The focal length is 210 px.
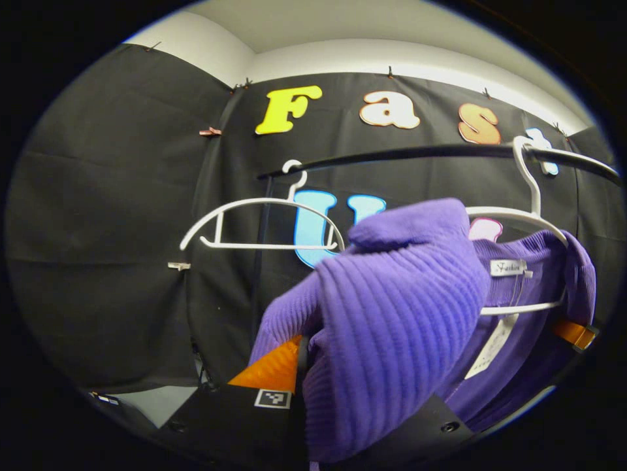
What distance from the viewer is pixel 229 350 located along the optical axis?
33.62 inches

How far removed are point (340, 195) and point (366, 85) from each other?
0.645 m

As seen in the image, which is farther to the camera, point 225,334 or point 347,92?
point 225,334

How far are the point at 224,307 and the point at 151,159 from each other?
33.42 inches

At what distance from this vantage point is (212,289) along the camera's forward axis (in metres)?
0.899

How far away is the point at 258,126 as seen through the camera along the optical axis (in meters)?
0.843

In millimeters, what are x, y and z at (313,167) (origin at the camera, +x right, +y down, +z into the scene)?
(-1, -138, 353)

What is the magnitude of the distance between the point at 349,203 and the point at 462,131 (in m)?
0.582

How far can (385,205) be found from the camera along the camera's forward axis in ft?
2.130

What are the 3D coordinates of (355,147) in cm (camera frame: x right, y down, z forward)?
(15.4, -36.7, 69.6)

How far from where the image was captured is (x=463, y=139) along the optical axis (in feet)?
1.845

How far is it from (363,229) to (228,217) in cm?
88.8

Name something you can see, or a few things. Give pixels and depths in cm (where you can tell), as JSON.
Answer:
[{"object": "rail", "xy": [418, 154], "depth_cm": 20.7}, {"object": "bare hanger", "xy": [262, 222]}, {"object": "sweater", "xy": [399, 307]}]

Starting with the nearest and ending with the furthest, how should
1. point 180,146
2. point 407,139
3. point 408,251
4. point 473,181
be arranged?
point 408,251 < point 473,181 < point 407,139 < point 180,146

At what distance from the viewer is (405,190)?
637 millimetres

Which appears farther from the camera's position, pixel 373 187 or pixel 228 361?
pixel 228 361

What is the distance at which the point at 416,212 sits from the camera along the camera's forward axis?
0.114m

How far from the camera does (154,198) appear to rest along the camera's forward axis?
696mm
